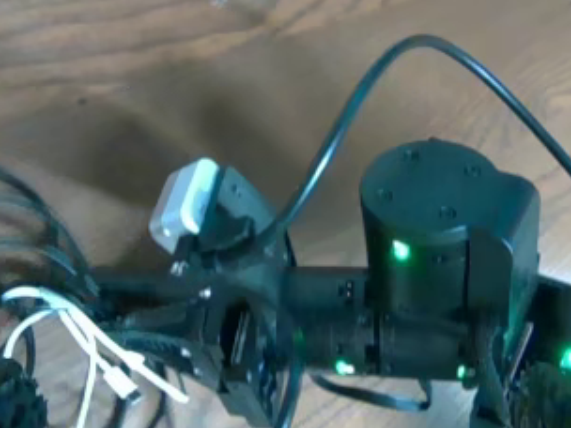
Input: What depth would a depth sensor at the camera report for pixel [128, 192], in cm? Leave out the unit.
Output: 39.3
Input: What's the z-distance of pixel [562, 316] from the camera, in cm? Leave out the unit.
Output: 27.3
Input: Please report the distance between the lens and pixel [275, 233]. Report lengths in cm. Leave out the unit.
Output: 28.8
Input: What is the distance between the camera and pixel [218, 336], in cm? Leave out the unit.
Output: 28.1
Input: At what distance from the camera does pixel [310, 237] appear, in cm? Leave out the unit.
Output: 46.6
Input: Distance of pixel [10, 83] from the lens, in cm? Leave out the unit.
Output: 36.6
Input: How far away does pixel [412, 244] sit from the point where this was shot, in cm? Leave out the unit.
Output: 23.2
